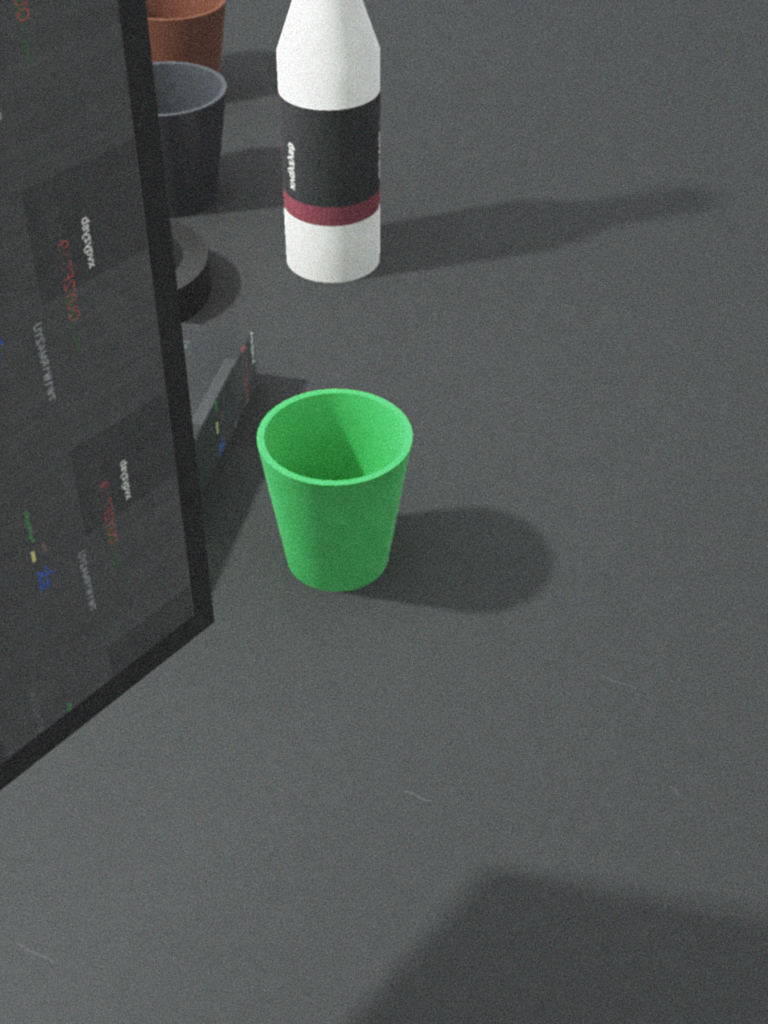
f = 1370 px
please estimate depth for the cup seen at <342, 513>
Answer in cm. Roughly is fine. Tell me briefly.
Roughly 61 cm from the viewpoint.
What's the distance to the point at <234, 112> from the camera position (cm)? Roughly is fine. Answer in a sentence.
That's 104 cm.
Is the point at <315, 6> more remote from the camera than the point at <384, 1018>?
yes
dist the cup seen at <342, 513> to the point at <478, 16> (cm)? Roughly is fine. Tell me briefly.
Looks like 73 cm.
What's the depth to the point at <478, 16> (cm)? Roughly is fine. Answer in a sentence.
The camera is 119 cm from the point at <478, 16>.
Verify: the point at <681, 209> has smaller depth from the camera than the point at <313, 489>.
no
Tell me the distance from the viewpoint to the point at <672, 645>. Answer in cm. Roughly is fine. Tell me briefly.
Around 63 cm.
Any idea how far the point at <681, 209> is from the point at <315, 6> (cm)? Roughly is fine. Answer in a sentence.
They're about 31 cm apart.
